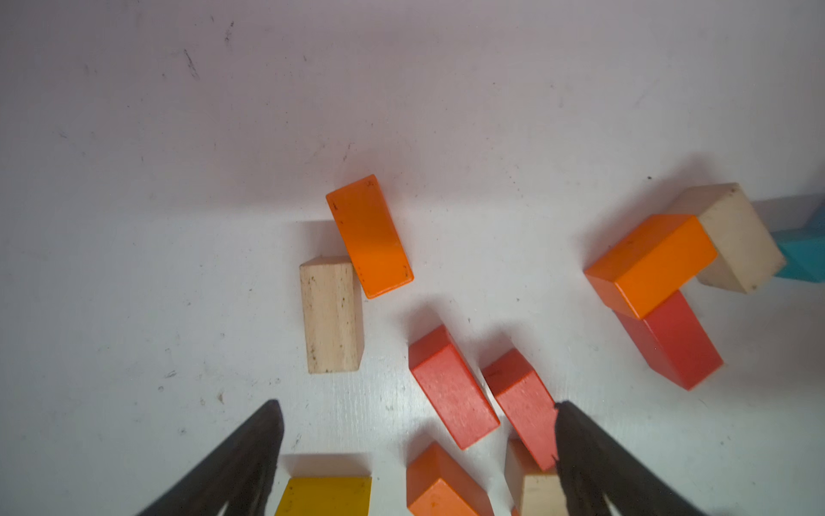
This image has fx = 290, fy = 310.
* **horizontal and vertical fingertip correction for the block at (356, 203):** left by 31 millimeters / up by 40 millimeters
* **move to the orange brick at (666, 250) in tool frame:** right by 147 millimeters / up by 14 millimeters / forward by 88 millimeters
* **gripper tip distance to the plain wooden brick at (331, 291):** 84 millimeters
